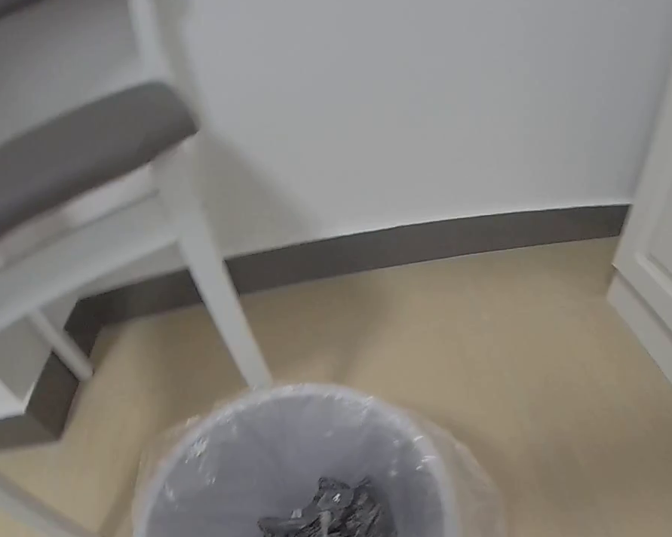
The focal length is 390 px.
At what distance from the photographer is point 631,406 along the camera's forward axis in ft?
1.51

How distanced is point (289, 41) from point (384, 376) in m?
0.54

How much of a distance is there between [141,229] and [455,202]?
62.0 centimetres

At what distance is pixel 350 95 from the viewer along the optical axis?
0.65 metres

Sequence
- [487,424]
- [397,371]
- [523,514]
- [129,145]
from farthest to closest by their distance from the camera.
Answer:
[397,371] → [487,424] → [523,514] → [129,145]

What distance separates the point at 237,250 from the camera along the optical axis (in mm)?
791

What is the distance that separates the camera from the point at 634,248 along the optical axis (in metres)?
0.54

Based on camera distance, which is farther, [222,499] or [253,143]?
[253,143]

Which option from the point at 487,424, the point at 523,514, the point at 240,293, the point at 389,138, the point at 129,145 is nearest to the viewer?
the point at 129,145

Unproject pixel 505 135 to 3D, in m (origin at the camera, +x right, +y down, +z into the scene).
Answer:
(0.307, -0.263, 0.693)

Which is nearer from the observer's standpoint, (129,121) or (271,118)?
(129,121)

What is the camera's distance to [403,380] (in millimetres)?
586

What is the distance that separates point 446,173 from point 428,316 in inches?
10.90

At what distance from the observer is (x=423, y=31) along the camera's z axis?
1.932 feet

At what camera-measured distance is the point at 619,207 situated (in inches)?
31.00

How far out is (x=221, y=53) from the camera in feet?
1.94

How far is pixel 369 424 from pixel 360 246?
55.9 cm

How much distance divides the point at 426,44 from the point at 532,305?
1.642 feet

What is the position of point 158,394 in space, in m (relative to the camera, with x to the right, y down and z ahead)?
(-0.318, 0.204, 0.648)

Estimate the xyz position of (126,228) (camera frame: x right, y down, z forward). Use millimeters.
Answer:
(-161, -35, 296)

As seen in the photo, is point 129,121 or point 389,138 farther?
point 389,138

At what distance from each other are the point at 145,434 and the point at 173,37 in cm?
61.2

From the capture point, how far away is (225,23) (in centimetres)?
56.7
